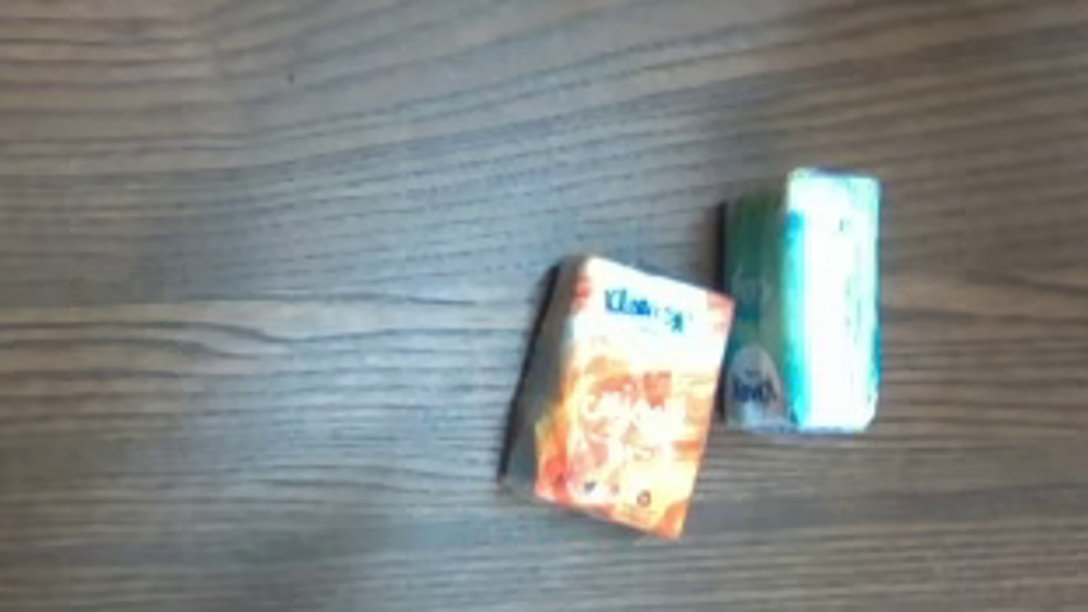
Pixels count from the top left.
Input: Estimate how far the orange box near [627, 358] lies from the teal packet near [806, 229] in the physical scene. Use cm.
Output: Estimated: 6.2 centimetres.
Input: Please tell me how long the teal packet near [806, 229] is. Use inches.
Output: Probably 2.9 inches.
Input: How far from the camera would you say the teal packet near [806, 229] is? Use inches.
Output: 12.7 inches or so.
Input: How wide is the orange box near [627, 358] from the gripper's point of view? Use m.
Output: Best guess: 0.055 metres.
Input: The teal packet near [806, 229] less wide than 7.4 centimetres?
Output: yes
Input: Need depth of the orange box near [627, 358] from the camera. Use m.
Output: About 0.336 metres from the camera.
